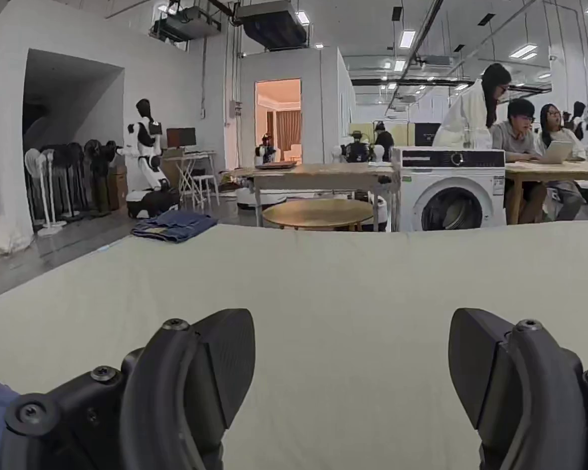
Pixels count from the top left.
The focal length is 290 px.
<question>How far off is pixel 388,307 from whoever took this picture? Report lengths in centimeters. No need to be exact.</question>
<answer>52</answer>
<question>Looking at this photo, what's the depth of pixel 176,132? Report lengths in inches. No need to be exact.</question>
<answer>193</answer>
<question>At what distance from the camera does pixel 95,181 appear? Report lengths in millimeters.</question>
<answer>3929</answer>
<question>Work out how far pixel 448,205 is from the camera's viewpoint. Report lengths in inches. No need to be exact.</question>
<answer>54</answer>
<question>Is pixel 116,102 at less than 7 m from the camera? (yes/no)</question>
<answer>Yes</answer>
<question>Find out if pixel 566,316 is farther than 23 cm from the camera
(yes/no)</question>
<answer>Yes</answer>
